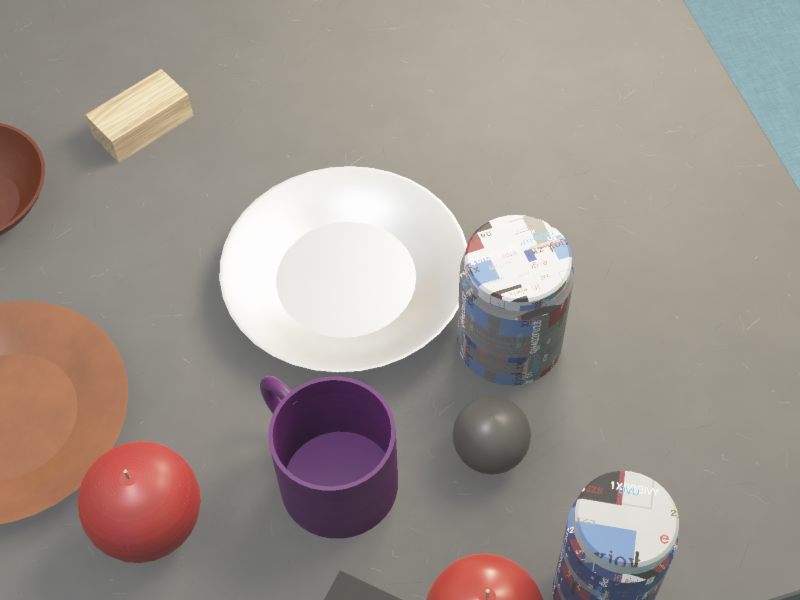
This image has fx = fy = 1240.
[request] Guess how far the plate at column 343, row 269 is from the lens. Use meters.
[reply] The camera is 1.009 meters from the plate at column 343, row 269.
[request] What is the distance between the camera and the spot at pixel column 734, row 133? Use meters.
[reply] It's roughly 1.085 meters from the lens.
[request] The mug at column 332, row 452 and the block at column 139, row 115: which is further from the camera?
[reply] The block, by depth.
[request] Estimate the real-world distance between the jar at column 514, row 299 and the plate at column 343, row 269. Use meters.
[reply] Estimated: 0.201 meters.
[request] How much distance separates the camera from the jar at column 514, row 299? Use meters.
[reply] 0.853 meters.
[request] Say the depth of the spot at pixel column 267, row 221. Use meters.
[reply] The spot at pixel column 267, row 221 sits about 1.022 meters away.
